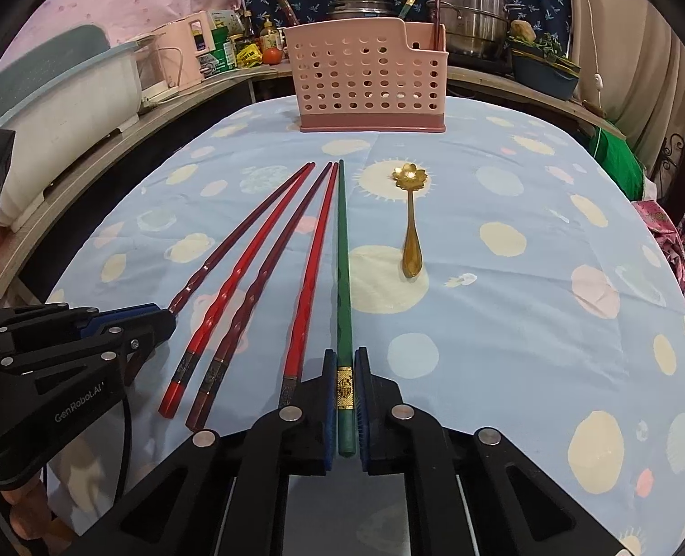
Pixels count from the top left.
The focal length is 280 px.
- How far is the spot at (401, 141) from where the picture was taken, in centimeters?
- It's 28.0 cm away.
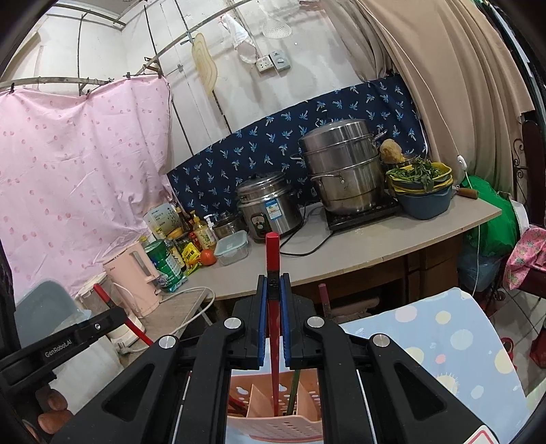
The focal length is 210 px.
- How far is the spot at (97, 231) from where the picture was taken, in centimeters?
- It's 64.4 cm away.
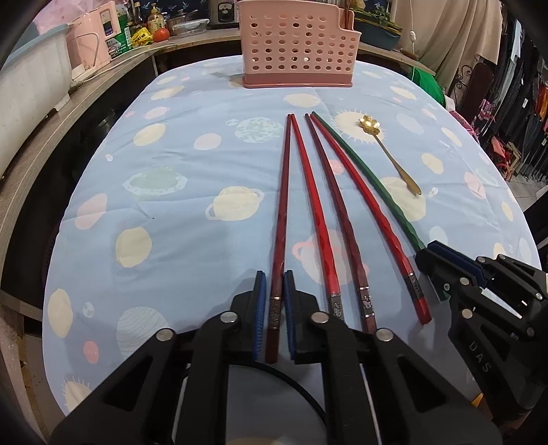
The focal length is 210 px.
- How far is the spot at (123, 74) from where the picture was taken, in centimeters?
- It's 26.9 cm away.
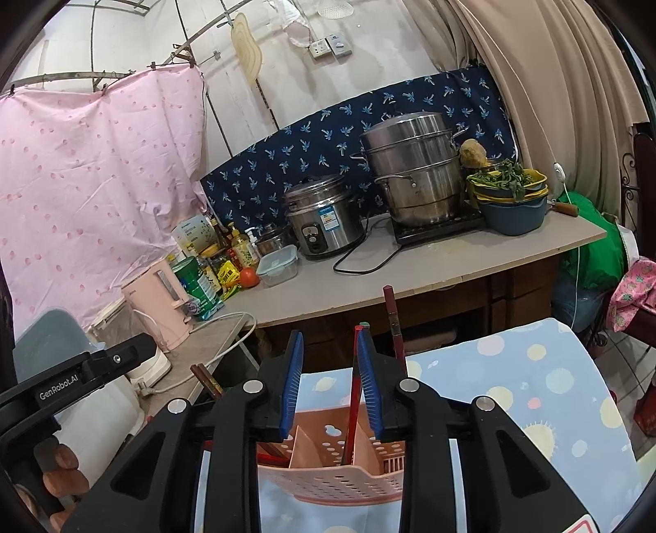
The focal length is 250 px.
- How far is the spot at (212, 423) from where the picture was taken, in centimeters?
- It's 6.4 cm away.
